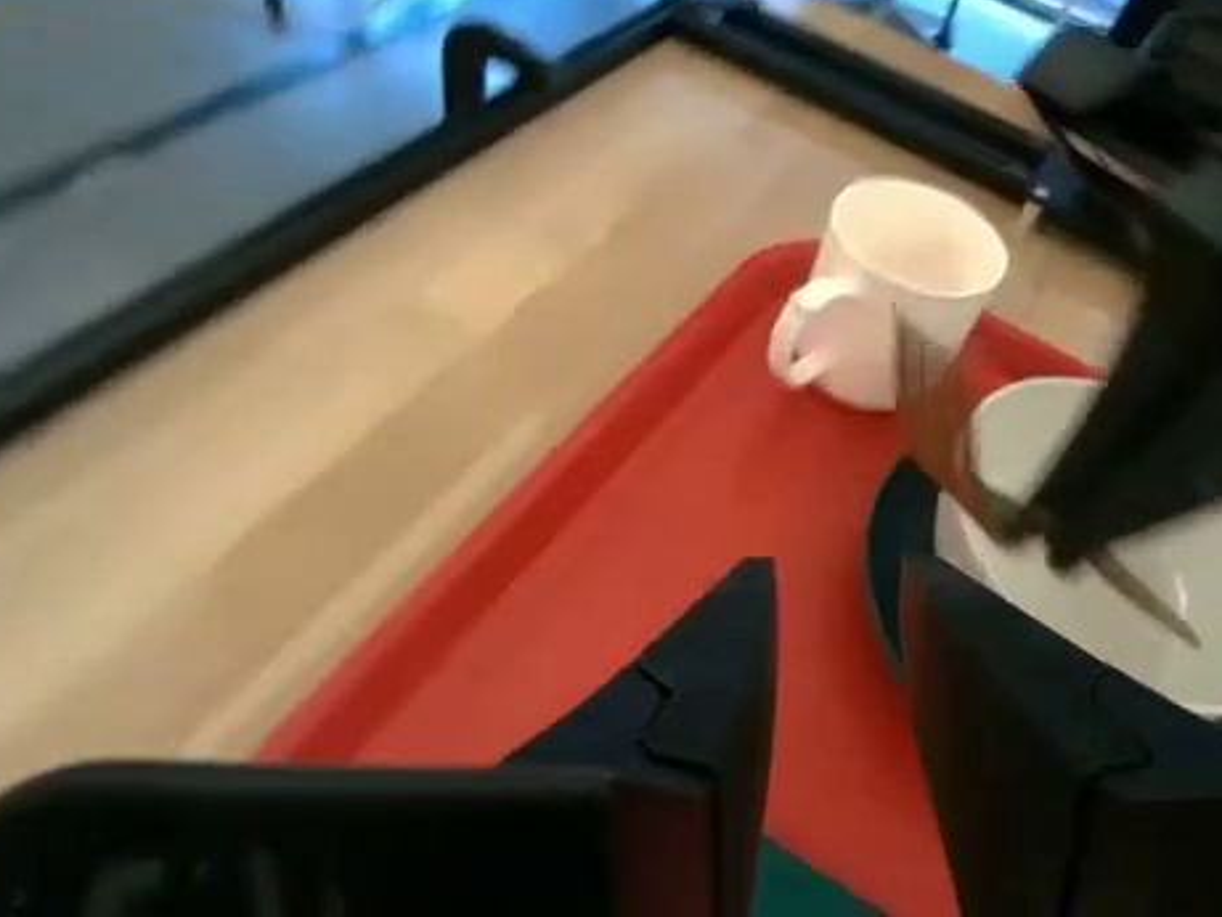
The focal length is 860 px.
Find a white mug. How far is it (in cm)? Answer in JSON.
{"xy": [881, 282], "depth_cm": 38.7}
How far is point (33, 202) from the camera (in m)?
1.622
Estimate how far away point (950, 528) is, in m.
0.343
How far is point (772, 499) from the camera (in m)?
0.413
